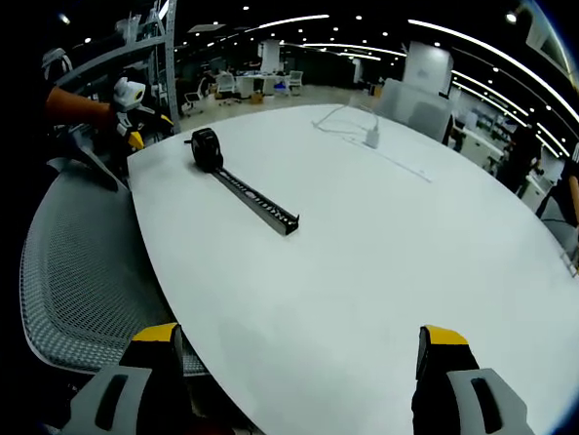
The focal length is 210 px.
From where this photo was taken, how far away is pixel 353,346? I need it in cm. 16.4 centimetres
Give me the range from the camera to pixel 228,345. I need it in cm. 16.2 centimetres
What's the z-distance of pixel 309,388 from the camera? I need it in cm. 13.5 centimetres
